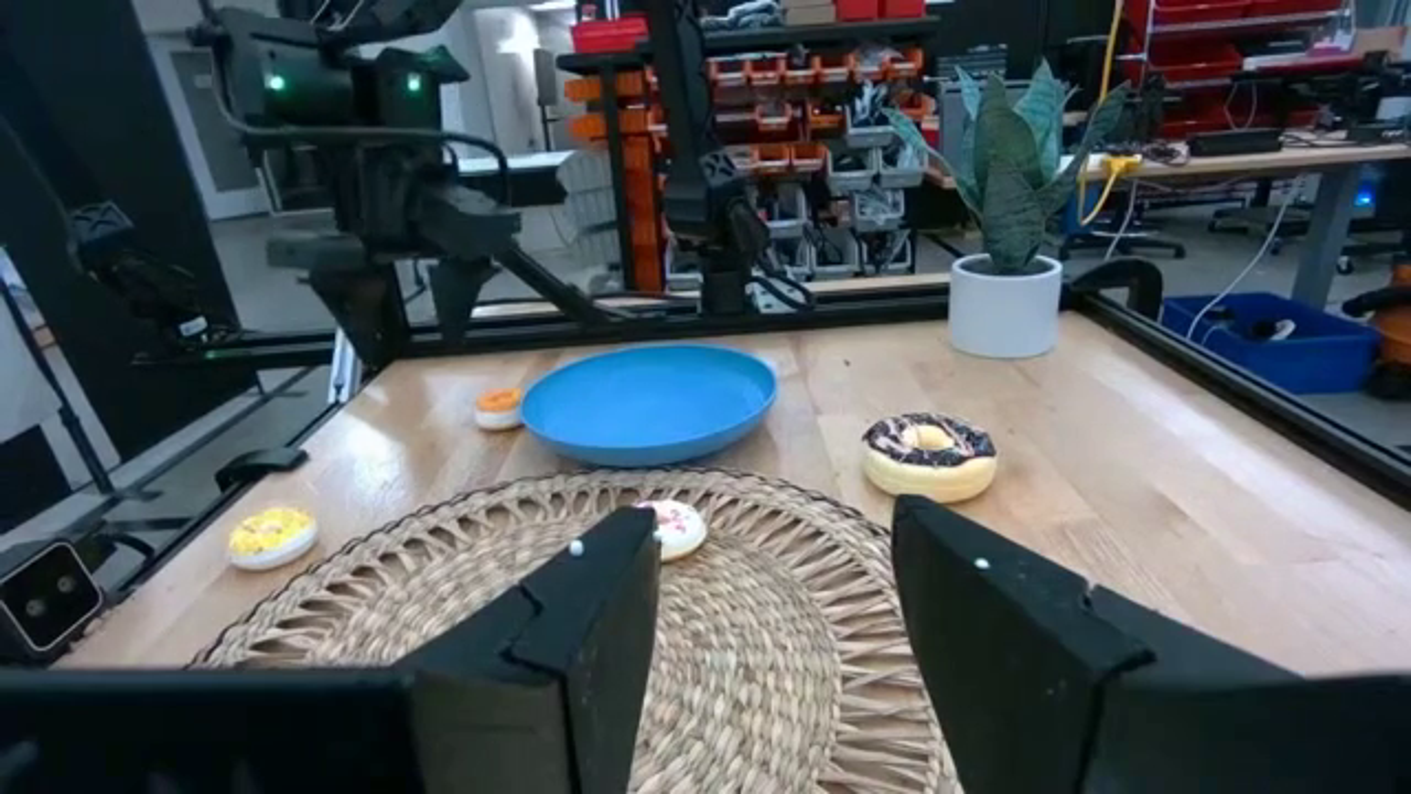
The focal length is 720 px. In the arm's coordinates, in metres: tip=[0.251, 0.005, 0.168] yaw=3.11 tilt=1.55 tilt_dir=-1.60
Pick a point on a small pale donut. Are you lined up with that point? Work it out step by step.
Small pale donut: pixel (929, 459)
Spot straight below the gripper: below the image
Error right in the image ~ 0.103 m
Error up in the image ~ 0.287 m
Image right, in the arm's axes = (cos(yaw), sin(yaw)) = (cos(3.11), sin(3.11)) = (-1.000, 0.032)
Image up, in the arm's axes = (-sin(yaw), cos(yaw)) = (-0.032, -1.000)
Move = error right * image right + error up * image up = 0.103 * (-1.000, 0.032) + 0.287 * (-0.032, -1.000) = (-0.112, -0.284) m
Target = tip + move = (0.251, 0.005) + (-0.112, -0.284) = (0.139, -0.279) m
Distance to move = sqrt((-0.112)**2 + (-0.284)**2) = 0.305 m
Lined up (within 0.02 m)? 0.305 >= 0.02, so no
